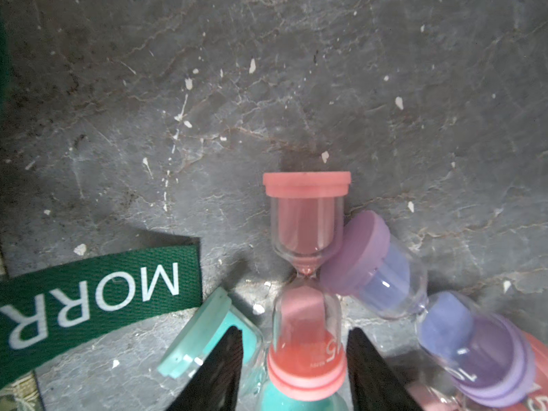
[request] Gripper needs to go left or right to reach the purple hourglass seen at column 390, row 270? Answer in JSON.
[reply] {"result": "right"}
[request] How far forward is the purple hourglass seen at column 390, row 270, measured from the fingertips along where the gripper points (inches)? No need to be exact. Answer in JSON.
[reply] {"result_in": 1}
